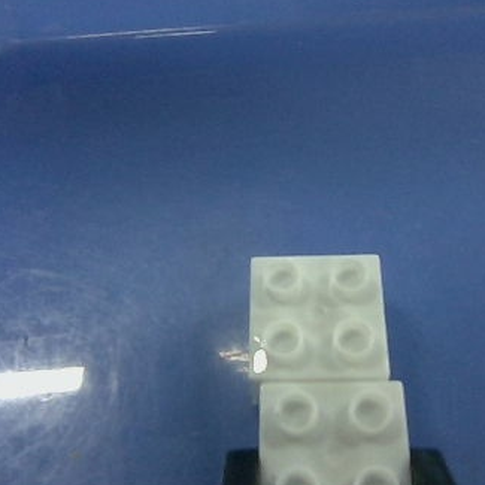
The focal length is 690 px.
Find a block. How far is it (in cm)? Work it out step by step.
Location: (333, 437)
Endpoints: (260, 463), (407, 461)
Span in pixels = √((407 − 260)² + (463 − 461)²) = 147 px
Physical span ≈ 3.1 cm
Distance = focal length × physical span ÷ span in pixels = 690 × 3.1 ÷ 147 = 14.6 cm
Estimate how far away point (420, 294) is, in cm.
18.8
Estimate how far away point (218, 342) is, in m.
0.183
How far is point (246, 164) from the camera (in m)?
0.214
